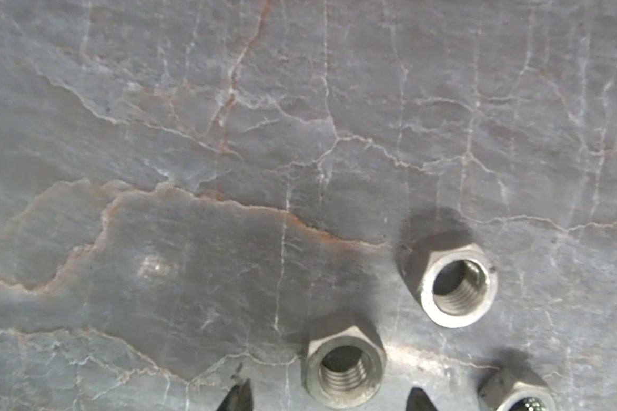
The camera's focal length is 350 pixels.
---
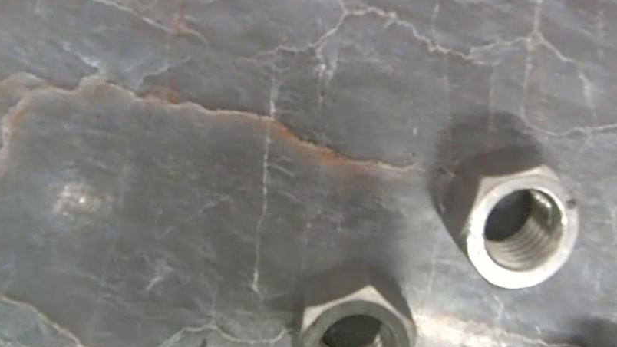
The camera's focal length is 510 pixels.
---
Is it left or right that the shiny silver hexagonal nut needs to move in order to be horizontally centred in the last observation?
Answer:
left
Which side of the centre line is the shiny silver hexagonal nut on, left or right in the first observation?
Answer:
right
